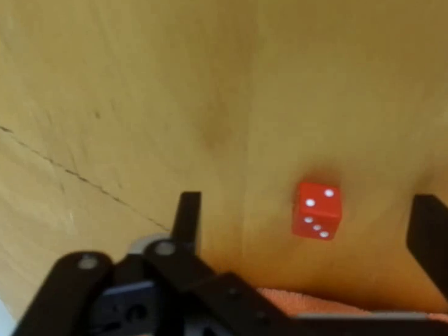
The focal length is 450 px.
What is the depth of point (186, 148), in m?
0.166
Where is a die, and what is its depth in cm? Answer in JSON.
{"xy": [316, 211], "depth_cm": 16.6}
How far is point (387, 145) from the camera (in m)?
0.154
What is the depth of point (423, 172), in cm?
16.1
